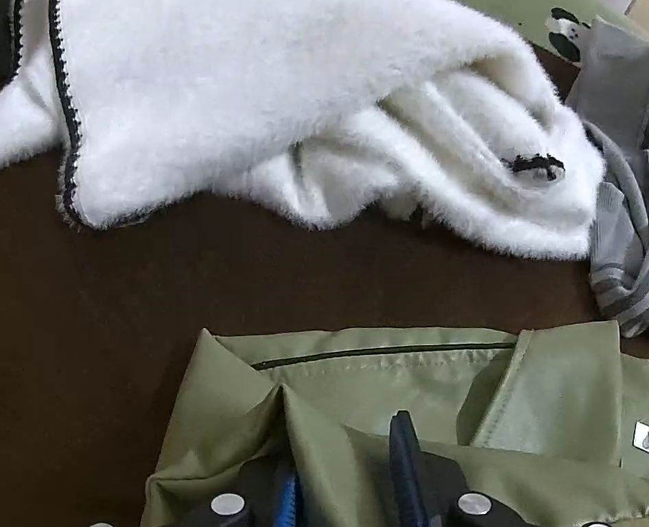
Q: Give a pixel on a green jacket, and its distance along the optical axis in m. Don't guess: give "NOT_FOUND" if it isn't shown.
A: [546, 409], 0.17 m
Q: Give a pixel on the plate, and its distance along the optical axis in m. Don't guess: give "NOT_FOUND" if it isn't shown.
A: NOT_FOUND
